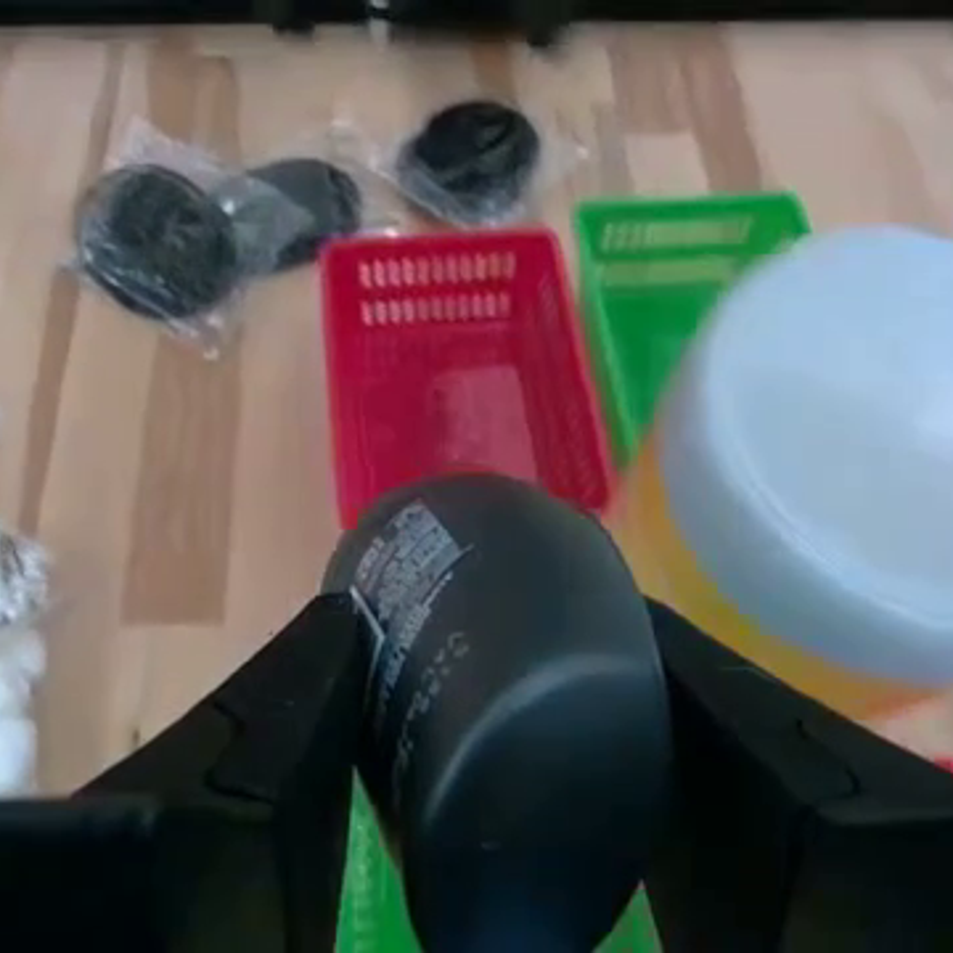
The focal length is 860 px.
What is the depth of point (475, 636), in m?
0.079
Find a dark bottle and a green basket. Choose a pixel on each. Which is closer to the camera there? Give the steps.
Dark bottle: pixel (514, 763), depth ≈ 7.3 cm
Green basket: pixel (668, 250), depth ≈ 42.5 cm
Comparison: 7.3 < 42.5
Closer: dark bottle
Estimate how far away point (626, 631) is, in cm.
7.9
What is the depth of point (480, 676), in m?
0.075
